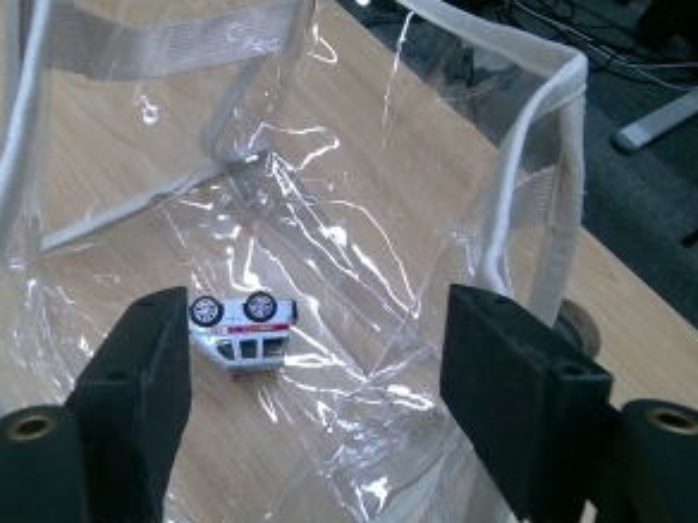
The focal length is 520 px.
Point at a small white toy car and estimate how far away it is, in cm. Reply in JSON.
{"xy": [242, 328], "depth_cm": 26.3}
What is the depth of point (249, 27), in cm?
27.2
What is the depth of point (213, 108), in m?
0.33
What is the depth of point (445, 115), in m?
0.42
